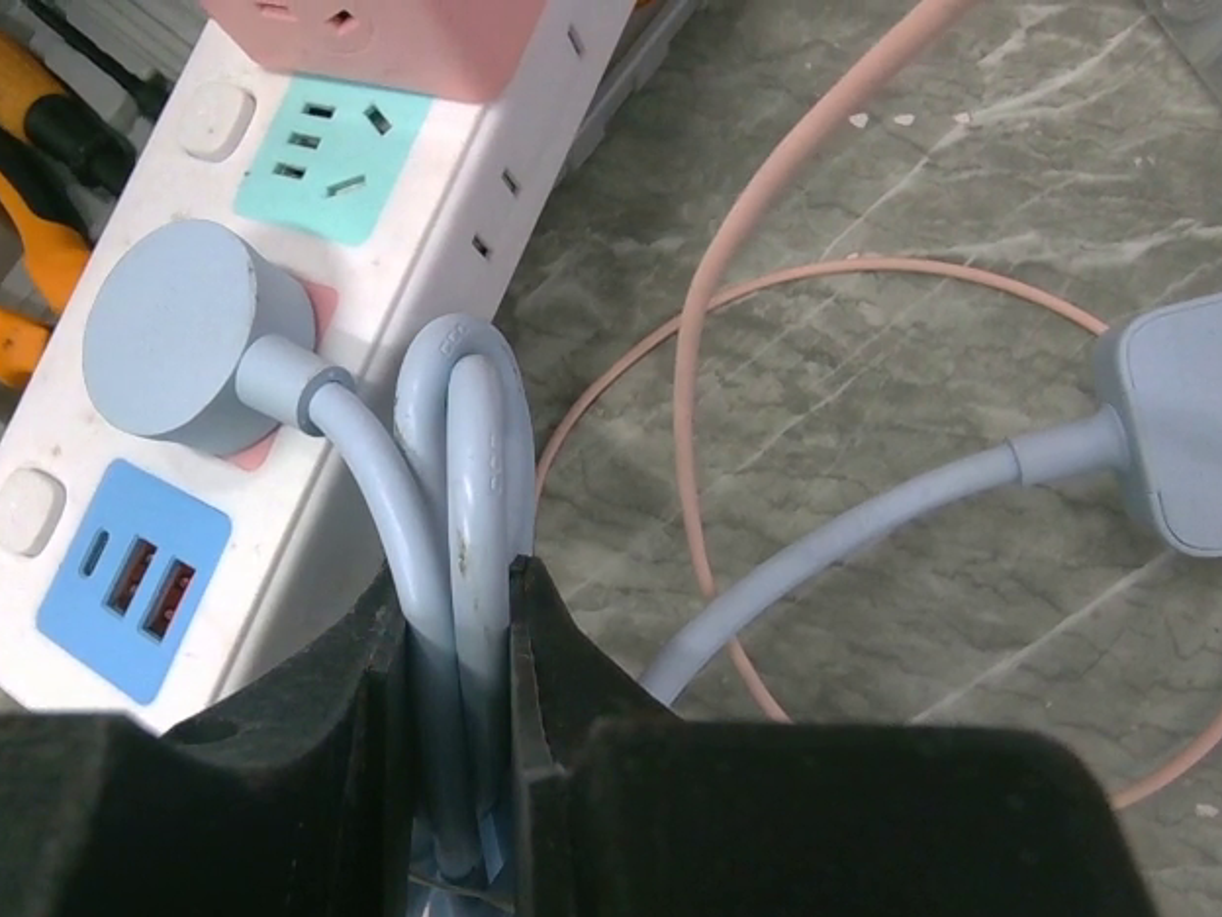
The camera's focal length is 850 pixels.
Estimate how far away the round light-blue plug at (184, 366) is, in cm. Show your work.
Real size ≈ 3.4 cm
Edge pixels: (152, 437), (242, 239)
Apparent size = √((242 − 152)² + (437 − 239)²) = 217 px
Distance from the camera = focal length × real size / apparent size = 850 × 3.4 / 217 = 13.3 cm
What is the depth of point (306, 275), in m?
0.15
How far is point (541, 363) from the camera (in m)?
0.23
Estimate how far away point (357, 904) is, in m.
0.07
